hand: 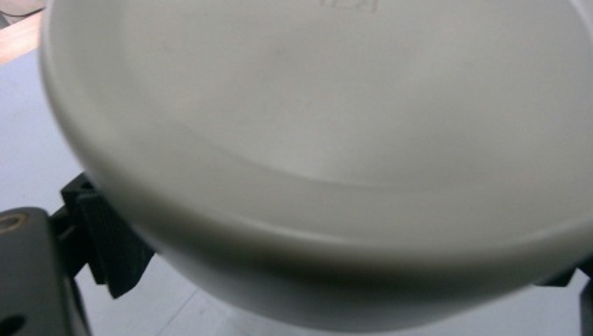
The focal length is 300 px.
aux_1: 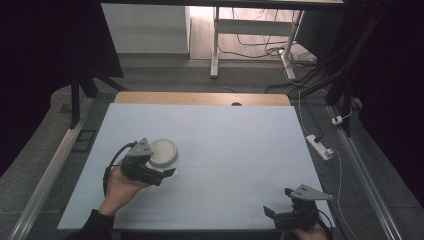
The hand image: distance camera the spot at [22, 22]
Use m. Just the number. 0.346
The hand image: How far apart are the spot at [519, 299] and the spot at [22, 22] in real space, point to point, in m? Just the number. 0.540
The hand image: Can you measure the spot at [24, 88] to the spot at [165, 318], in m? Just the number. 0.252
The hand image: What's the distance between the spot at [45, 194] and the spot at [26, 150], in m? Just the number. 0.048
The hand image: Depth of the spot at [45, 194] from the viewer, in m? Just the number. 0.217
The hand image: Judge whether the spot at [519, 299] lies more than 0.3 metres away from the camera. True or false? False
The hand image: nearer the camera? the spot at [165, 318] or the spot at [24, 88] spot at [165, 318]
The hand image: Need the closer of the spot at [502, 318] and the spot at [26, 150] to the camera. spot at [502, 318]
